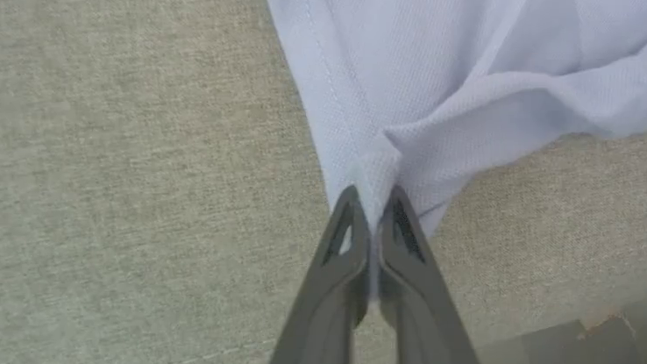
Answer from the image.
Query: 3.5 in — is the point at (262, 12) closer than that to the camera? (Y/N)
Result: N
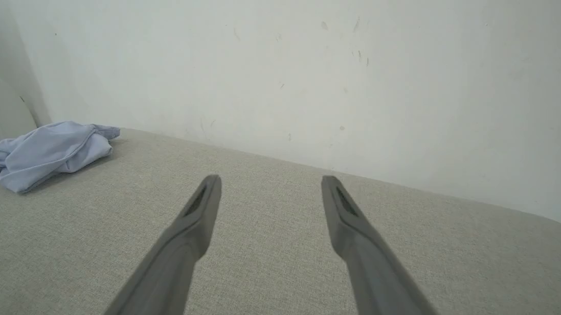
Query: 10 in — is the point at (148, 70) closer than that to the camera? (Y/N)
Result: N
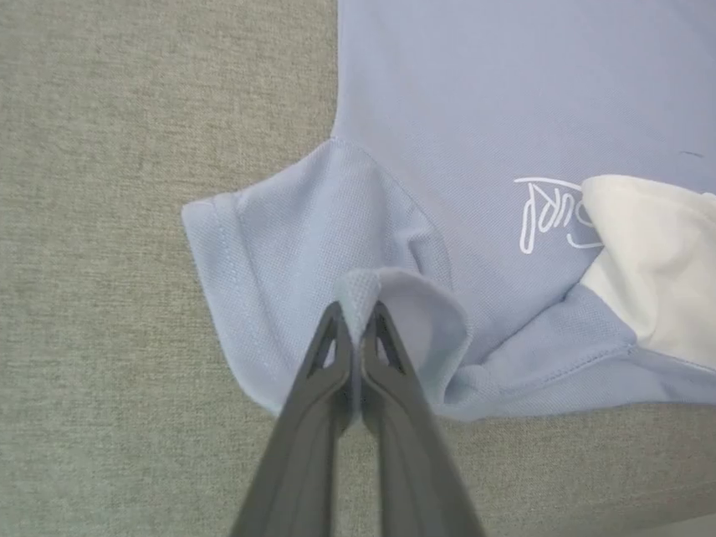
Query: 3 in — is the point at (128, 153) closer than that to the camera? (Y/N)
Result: N
